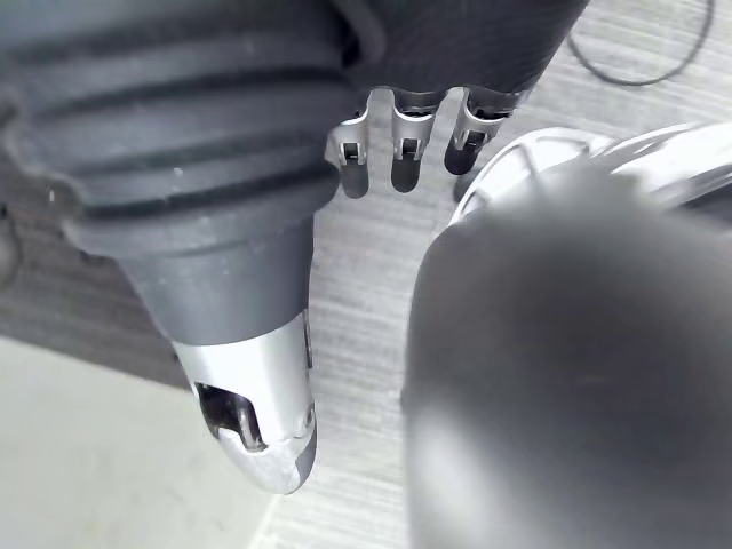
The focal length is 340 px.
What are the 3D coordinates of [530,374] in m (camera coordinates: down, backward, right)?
(0.016, -0.064, 0.032)

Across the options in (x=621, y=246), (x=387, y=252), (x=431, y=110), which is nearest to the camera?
(x=621, y=246)

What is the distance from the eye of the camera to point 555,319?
3.34 inches

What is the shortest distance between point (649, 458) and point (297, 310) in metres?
0.058

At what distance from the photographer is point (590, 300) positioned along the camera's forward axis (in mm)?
85

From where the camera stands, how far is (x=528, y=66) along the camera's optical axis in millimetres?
82

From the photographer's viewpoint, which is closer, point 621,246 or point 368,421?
point 621,246

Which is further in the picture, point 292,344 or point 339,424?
point 339,424

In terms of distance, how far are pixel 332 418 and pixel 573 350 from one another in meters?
0.652

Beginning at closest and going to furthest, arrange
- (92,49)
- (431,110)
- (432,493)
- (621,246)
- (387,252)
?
(92,49) < (432,493) < (621,246) < (431,110) < (387,252)

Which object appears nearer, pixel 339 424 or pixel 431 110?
pixel 431 110

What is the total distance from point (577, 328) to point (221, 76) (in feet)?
0.238

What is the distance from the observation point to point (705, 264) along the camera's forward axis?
77mm

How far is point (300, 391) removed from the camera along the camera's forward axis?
0.242 feet

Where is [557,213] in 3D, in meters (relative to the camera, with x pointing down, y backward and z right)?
(-0.025, -0.119, 0.068)

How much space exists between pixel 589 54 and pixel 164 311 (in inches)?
28.19

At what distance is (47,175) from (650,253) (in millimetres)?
123

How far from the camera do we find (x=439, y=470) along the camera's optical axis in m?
0.060

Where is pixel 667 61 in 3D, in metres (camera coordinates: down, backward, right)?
(-0.349, -0.524, 0.477)

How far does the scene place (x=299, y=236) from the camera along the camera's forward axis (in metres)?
0.062

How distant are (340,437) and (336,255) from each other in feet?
1.146

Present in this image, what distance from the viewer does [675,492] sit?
1.58 inches

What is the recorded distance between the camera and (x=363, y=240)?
60.9 cm
